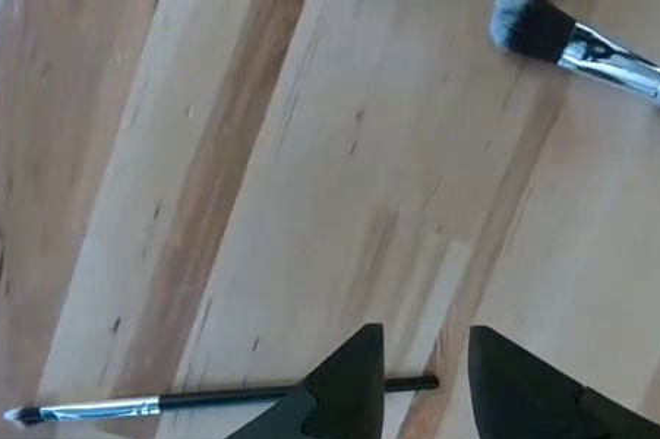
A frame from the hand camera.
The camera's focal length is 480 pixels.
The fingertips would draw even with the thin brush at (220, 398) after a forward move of 2 inches.
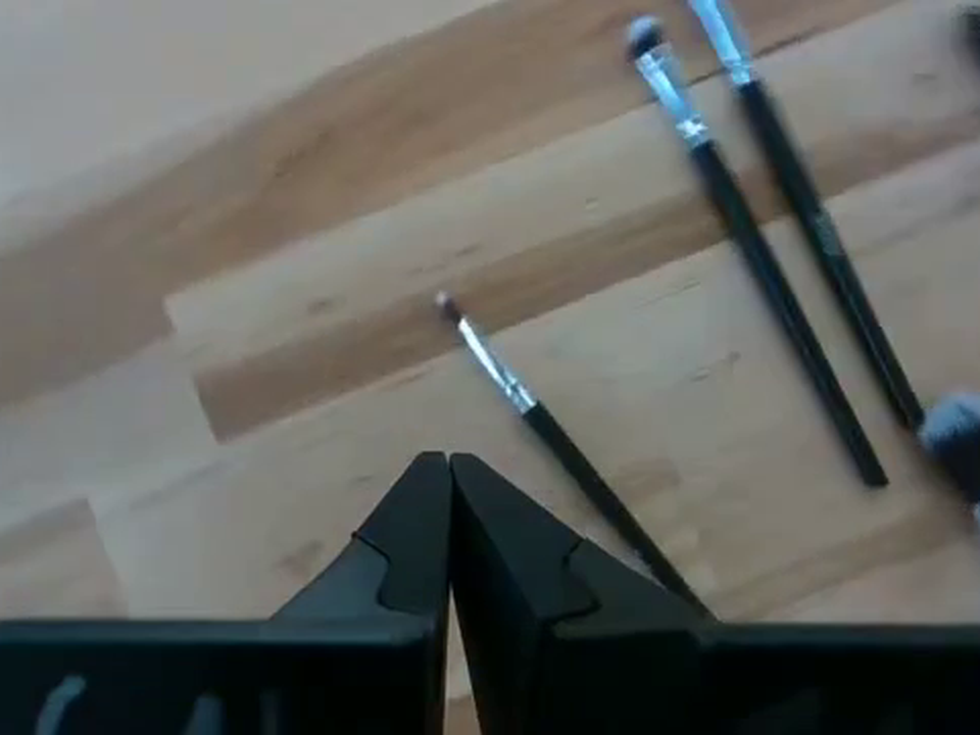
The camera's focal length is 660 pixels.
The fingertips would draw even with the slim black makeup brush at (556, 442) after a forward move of 3 inches.
